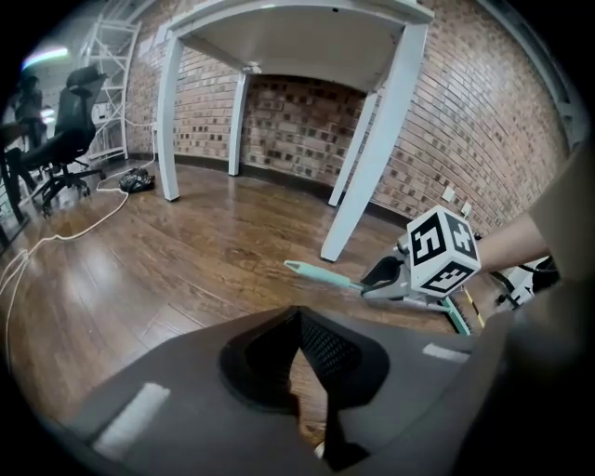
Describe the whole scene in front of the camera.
A white table stands on a shiny brown wooden floor against a brick wall, with an office chair and a white metal frame off to the left. On the right, an arm reaches in beside a gripper device with a black-and-white marker cube, next to a pale green tool. A dark gripper fills the bottom of the view, and a white cable runs across the floor on the left.

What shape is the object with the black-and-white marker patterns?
A cube.

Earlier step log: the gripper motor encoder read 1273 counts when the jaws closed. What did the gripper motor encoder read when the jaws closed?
The encoder read 1273 counts when the jaws closed.

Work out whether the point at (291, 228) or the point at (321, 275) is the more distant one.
point at (291, 228)

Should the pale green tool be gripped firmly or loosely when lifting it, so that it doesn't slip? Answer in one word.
Firmly

